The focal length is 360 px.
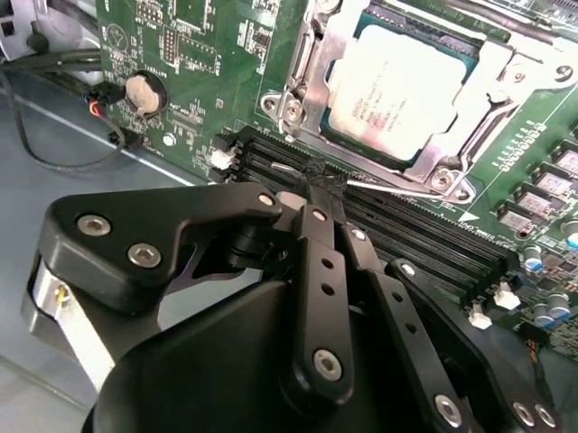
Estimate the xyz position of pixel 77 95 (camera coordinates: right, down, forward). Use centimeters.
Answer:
(-13.6, -7.8, 23.0)

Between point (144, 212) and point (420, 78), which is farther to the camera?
point (420, 78)

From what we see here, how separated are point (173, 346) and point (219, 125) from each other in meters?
0.141

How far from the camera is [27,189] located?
6.94 inches

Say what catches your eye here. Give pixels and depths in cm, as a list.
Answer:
- chip [396, 86]: 13.1 cm

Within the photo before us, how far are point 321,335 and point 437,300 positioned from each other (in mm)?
56

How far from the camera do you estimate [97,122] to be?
221mm

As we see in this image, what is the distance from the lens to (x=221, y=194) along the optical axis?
0.342 feet

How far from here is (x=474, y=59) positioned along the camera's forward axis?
11.8cm

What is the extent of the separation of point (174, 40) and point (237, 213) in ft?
0.354

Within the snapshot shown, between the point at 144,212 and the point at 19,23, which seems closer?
the point at 144,212

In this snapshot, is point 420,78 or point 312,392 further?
point 420,78

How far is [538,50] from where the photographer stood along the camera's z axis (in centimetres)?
11.3

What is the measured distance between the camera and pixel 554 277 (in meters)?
0.162

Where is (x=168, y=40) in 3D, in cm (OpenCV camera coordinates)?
(-5.5, -8.1, 16.5)

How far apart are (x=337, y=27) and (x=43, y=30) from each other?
0.188 meters

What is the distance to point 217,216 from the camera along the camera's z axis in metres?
0.094

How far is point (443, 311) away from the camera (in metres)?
0.103
